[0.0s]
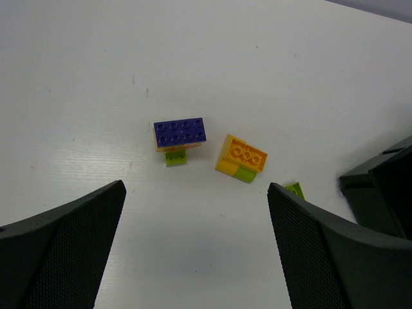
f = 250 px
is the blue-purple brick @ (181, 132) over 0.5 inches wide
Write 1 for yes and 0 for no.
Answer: 1
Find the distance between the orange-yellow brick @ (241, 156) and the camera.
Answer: approx. 15.2 inches
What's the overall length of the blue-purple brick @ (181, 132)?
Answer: approx. 2.5 inches
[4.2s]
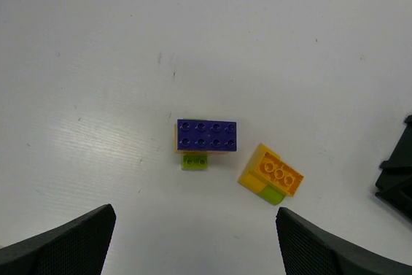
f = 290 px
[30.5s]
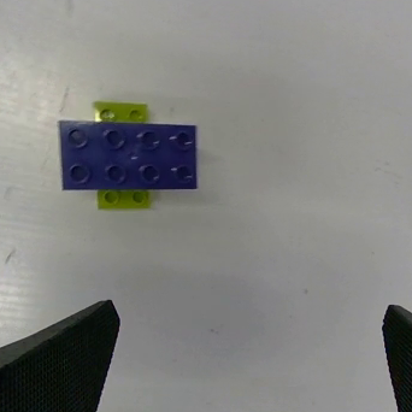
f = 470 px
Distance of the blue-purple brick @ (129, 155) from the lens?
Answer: approx. 8.7 inches
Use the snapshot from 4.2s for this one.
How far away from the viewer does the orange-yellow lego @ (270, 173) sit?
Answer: approx. 14.4 inches
